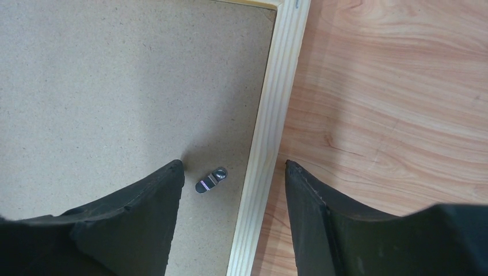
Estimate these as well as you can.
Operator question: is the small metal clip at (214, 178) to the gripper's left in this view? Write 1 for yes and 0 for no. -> 1
